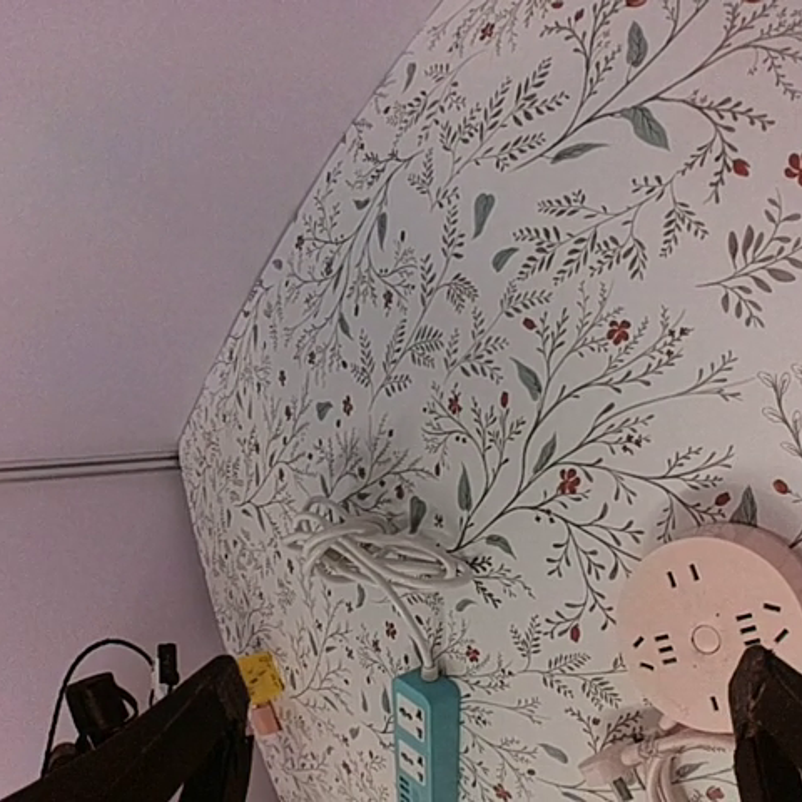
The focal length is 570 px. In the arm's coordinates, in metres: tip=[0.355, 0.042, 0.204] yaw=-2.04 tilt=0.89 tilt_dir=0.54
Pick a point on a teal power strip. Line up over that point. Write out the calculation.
Teal power strip: pixel (425, 705)
Going straight down, the gripper lands at: (798, 505)
Error right in the picture ≈ -0.244 m
Error up in the picture ≈ -0.178 m
Picture right, in the arm's axes = (cos(yaw), sin(yaw)) = (cos(-2.04), sin(-2.04)) = (-0.452, -0.892)
Picture up, in the arm's axes = (-sin(yaw), cos(yaw)) = (0.892, -0.452)
Move = error right × picture right + error up × picture up = -0.244 × (-0.452, -0.892) + (-0.178) × (0.892, -0.452) = (-0.048, 0.298) m
Target = tip + move = (0.355, 0.042) + (-0.048, 0.298) = (0.307, 0.340) m
Length of the move = √((-0.048)² + 0.298²) = 0.302 m
Lined up to begin with (within 0.02 m)? 0.302 ≥ 0.02, so no
